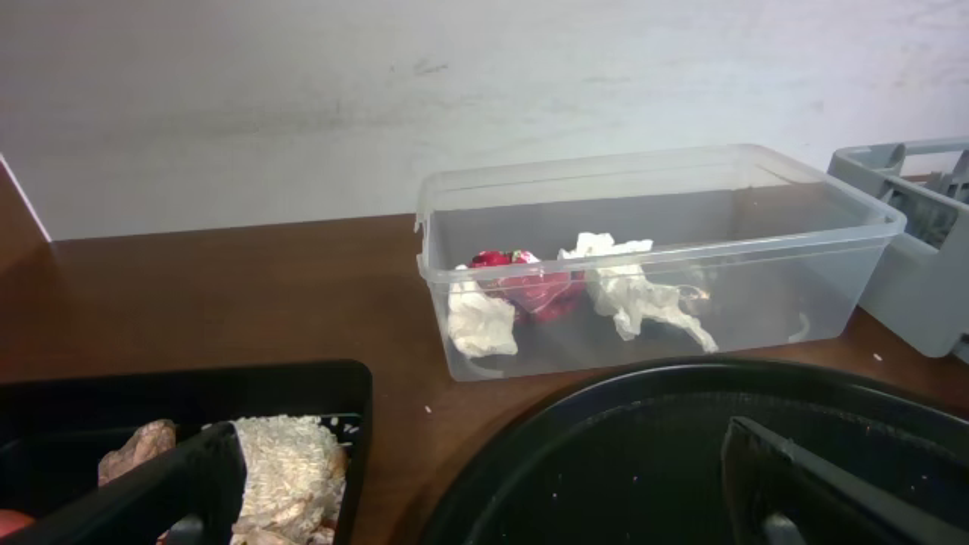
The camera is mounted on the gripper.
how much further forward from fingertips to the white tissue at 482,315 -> I'd say 19.9 centimeters.
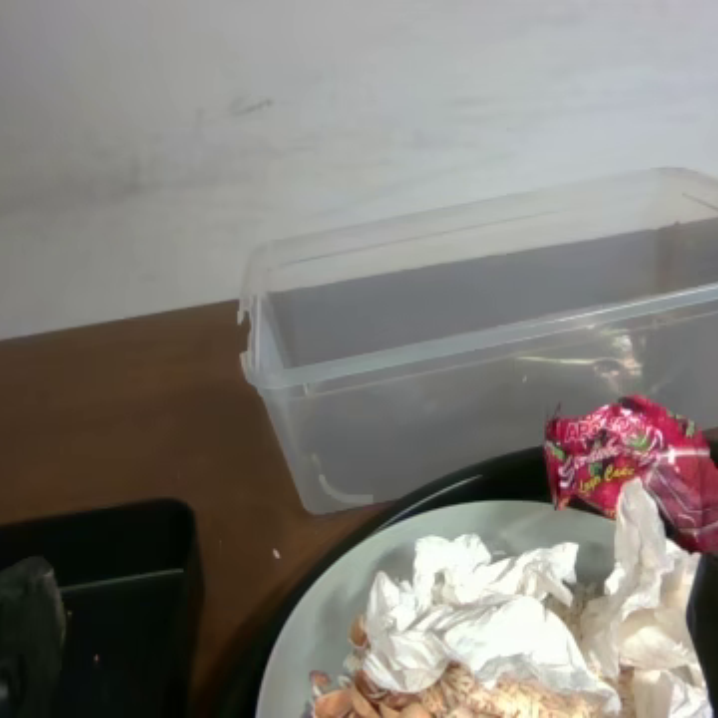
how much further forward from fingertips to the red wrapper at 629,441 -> I'd say 17.4 centimeters.
